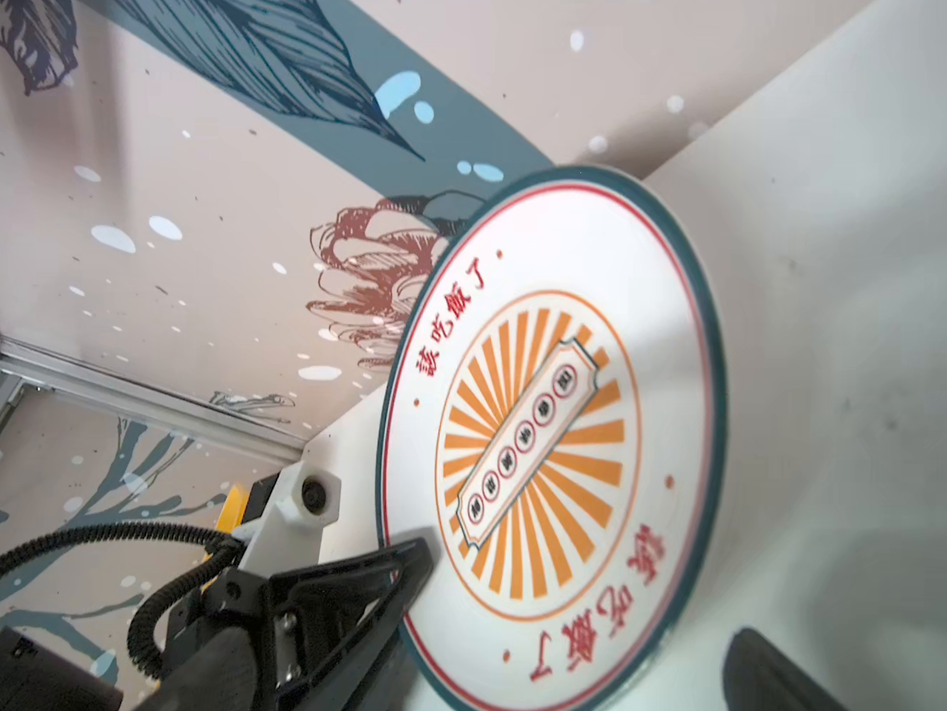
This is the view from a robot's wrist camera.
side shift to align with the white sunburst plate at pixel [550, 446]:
right by 22 millimeters
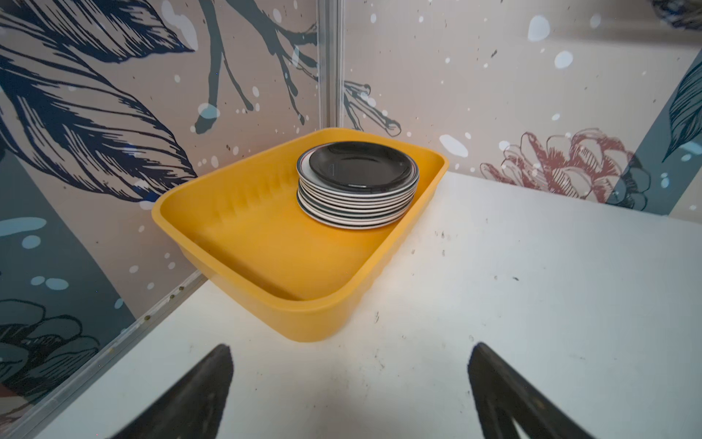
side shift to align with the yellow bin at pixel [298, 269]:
left by 57 millimeters
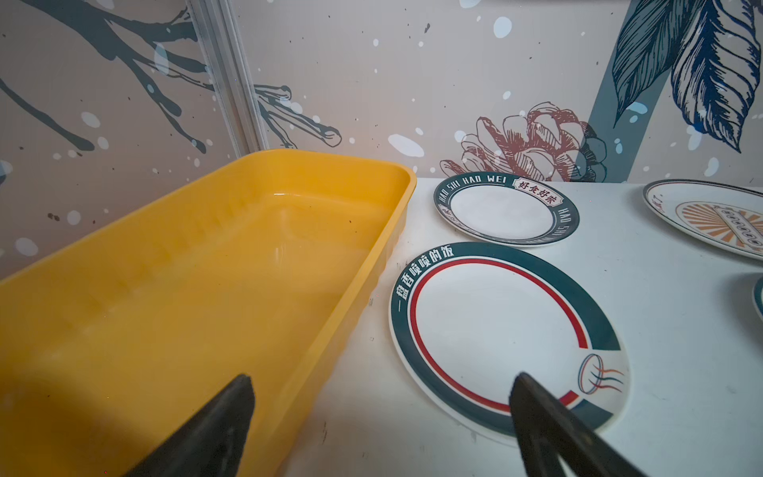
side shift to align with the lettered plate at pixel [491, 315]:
right by 104 millimeters
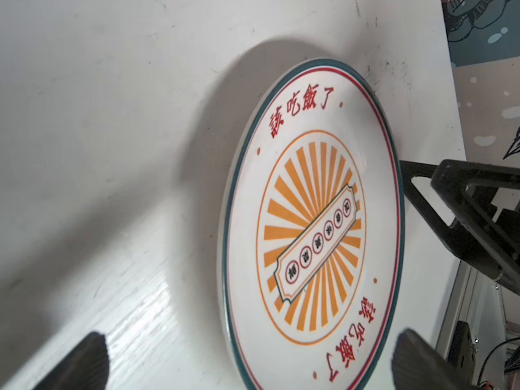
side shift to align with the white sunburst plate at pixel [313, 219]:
right by 38 millimeters
